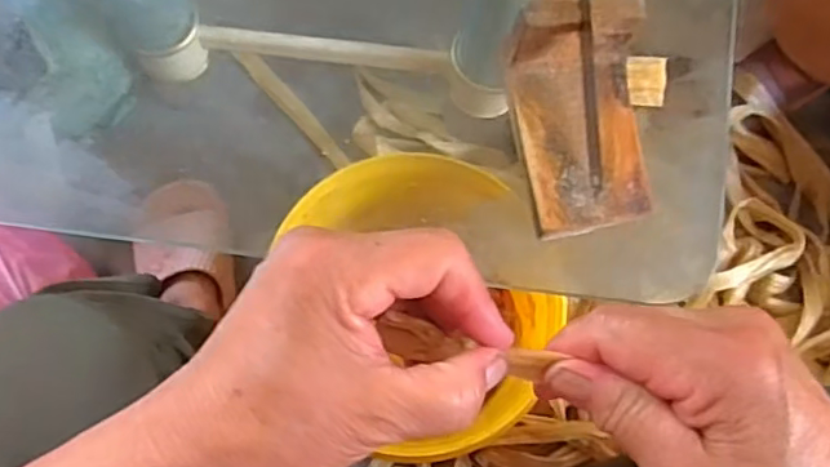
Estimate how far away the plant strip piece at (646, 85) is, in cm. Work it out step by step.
Opposite edges: (646, 55), (646, 109)
Real span ~ 3.0 cm
Apparent span = 109 - 55 = 54 px
Focal length ~ 730 px
Depth = focal length * real span / apparent span = 730 * 3.0 / 54 = 40.6 cm
